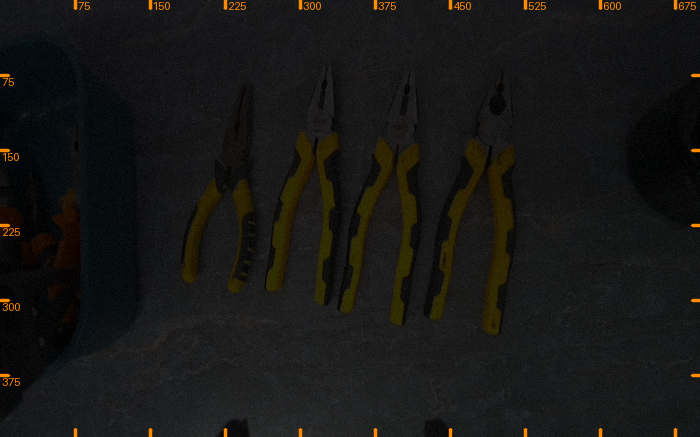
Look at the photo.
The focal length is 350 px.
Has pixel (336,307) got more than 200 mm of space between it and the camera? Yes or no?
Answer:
Yes.
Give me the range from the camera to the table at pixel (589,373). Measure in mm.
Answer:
245
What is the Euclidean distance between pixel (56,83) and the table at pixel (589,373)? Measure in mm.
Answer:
485
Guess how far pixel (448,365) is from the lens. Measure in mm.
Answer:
256
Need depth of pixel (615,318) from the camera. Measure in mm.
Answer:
248
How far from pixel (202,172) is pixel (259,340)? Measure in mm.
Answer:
144
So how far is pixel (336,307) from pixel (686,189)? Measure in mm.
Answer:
230
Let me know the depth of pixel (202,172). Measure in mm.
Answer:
306
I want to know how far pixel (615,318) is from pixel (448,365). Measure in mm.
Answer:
115
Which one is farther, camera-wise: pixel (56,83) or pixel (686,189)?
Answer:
pixel (56,83)
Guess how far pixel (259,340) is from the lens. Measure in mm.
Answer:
276
